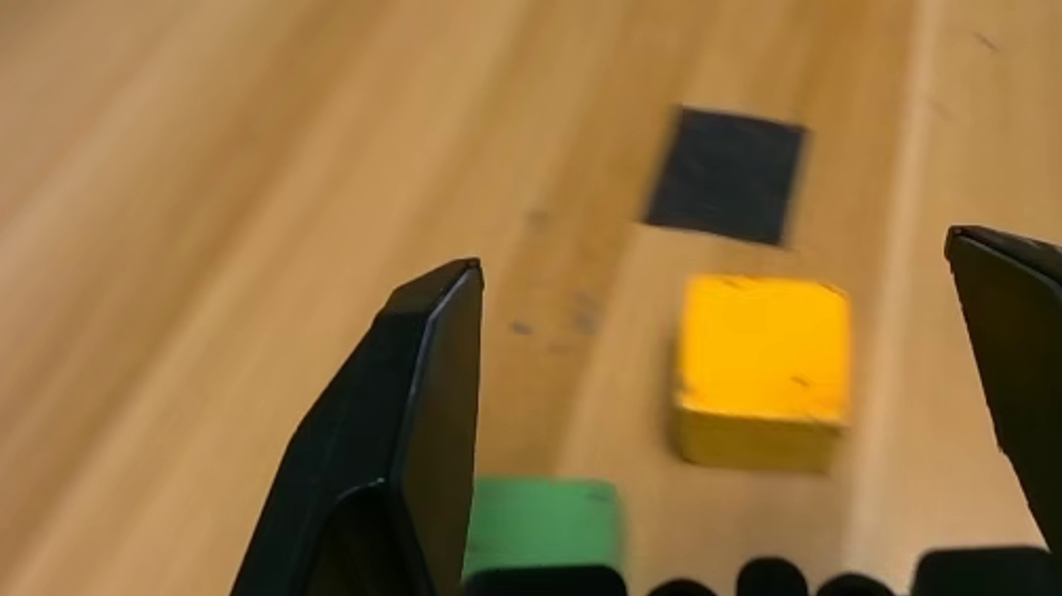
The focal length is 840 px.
Input: Teleop here, how wide is the yellow block located at <765, 373> so I can set the jaws?
Output: 4.3 centimeters
Input: At what distance from the camera does the green block located at <542, 531> appear?
Output: 18.7 centimeters
Input: Depth to the yellow block located at <765, 373>, please.
Output: 20.6 centimeters
Input: If you stretched a string from the green block located at <542, 531> straight to the yellow block located at <765, 373>, how long would it be?
Output: 6.5 centimeters
